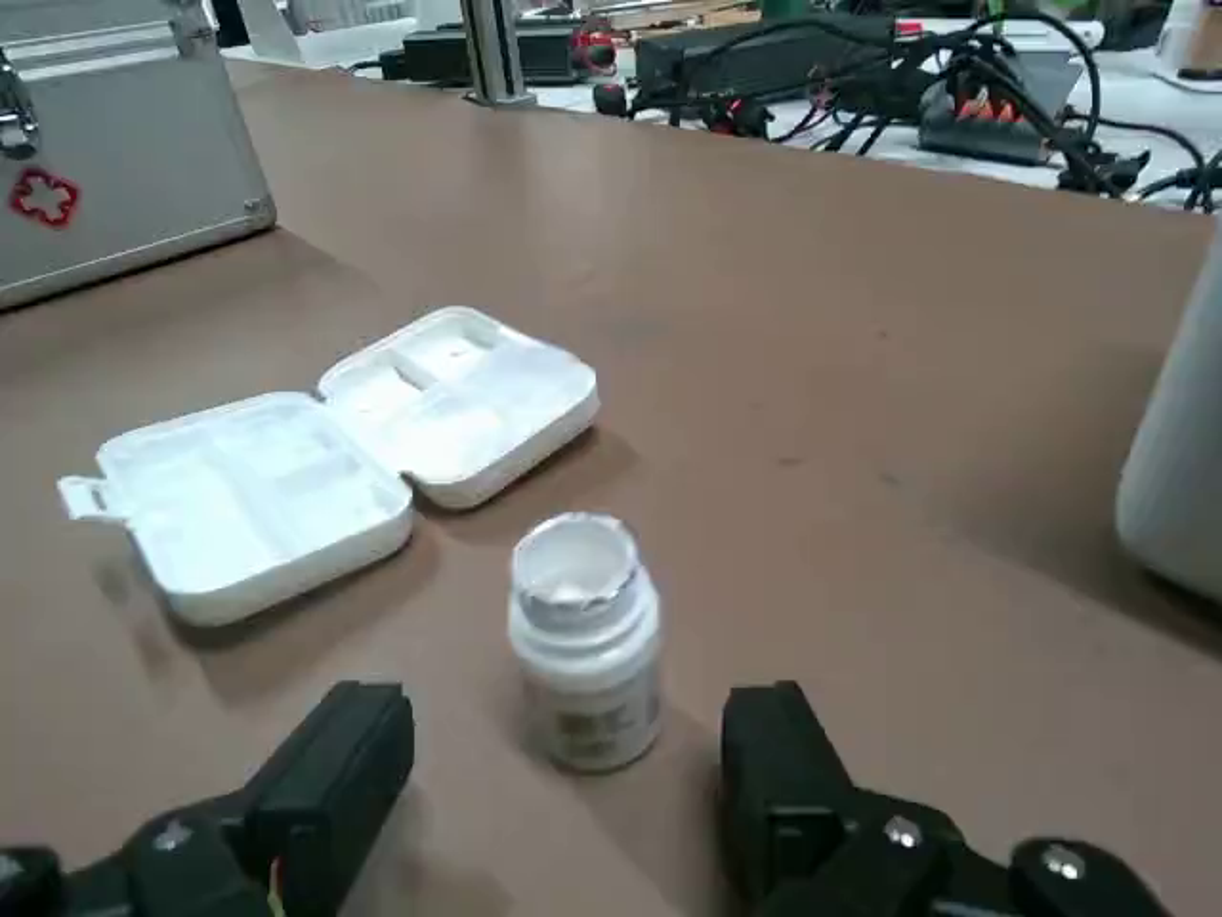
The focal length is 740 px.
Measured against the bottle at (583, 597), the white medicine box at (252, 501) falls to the left in the image.
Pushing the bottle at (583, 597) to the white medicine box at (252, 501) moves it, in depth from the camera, farther
